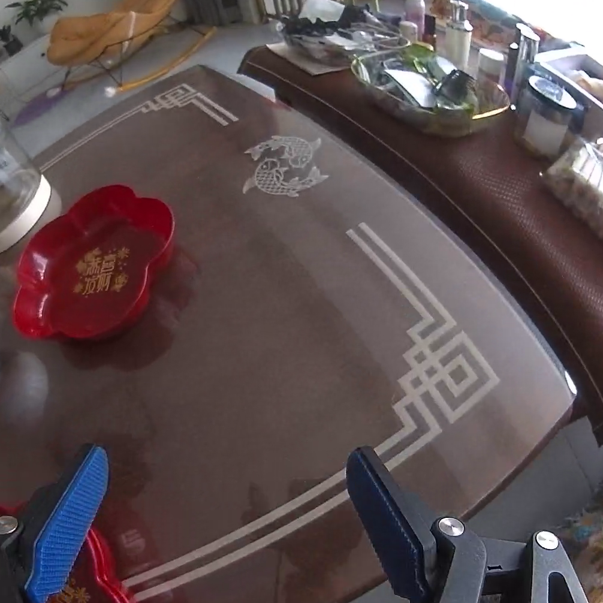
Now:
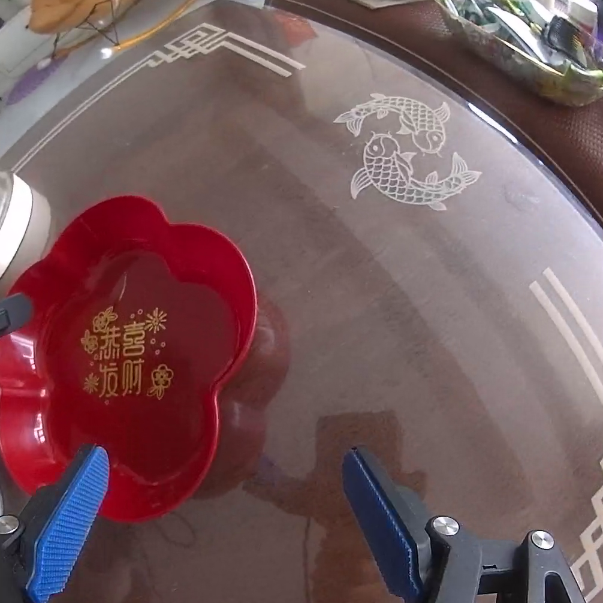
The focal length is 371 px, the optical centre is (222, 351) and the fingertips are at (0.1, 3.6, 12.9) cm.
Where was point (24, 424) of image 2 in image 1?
[31, 306]
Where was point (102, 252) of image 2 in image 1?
[96, 215]
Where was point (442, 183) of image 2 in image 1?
[299, 183]
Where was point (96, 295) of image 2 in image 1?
[89, 240]
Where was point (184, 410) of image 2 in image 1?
[131, 295]
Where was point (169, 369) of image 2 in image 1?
[126, 276]
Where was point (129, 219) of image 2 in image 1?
[114, 197]
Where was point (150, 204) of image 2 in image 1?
[128, 189]
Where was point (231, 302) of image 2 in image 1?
[164, 239]
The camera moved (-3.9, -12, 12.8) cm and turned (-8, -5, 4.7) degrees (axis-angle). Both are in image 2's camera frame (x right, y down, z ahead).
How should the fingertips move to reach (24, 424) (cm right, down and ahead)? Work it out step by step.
In image 1: (31, 306)
Lens distortion: too large to triangulate
Estimated depth: about 20.7 cm
Right of the camera: about -12.5 cm
Down from the camera: about 4.6 cm
From the fingertips = (right, down, depth) - fingertips = (-12.5, 4.6, 20.7) - (0.1, 3.6, 12.9) = (-12.6, 1.0, 7.8) cm
If I closed now, would that point be between the fingertips? no
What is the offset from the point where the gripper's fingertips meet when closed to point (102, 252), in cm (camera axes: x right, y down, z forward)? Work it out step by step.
In image 1: (96, 215)
Lens distortion: too large to triangulate
Estimated depth: about 22.1 cm
Right of the camera: about -7.6 cm
Down from the camera: about -6.3 cm
From the fingertips = (right, down, depth) - fingertips = (-7.6, -6.3, 22.1) - (0.1, 3.6, 12.9) = (-7.7, -9.9, 9.2) cm
If I closed now, would that point be between the fingertips? no
